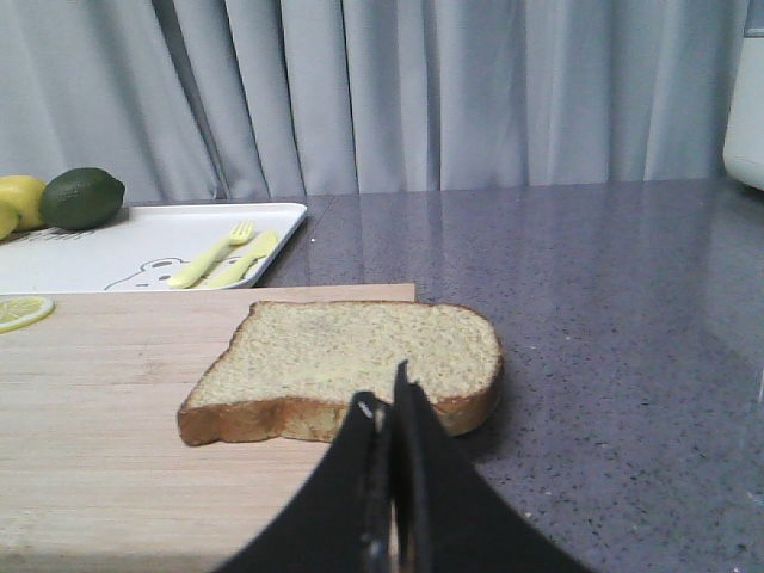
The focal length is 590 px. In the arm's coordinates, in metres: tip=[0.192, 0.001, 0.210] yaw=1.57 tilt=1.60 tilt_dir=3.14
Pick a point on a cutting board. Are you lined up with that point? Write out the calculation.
Cutting board: pixel (104, 492)
Going straight down, the gripper lands: below the image
Gap right in the image ≈ -0.119 m
Gap up in the image ≈ 0.091 m
Image right, in the arm's axes = (cos(yaw), sin(yaw)) = (cos(1.57), sin(1.57)) = (0.001, 1.000)
Image up, in the arm's axes = (-sin(yaw), cos(yaw)) = (-1.000, 0.001)
Move = gap right × image right + gap up × image up = -0.119 × (0.001, 1.000) + 0.091 × (-1.000, 0.001) = (-0.091, -0.119) m
Target = tip + move = (0.192, 0.001) + (-0.091, -0.119) = (0.101, -0.118) m
Length of the move = √((-0.091)² + (-0.119)²) = 0.150 m
Lined up (within 0.02 m)? 0.150 ≥ 0.02, so no
